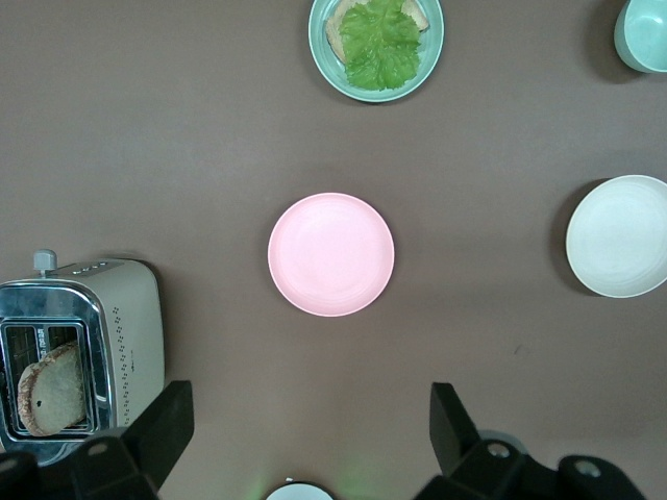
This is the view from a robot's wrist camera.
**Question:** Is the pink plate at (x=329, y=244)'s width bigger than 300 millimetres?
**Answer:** No

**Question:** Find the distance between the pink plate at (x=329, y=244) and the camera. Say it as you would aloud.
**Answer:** Six hundred fifty-two millimetres

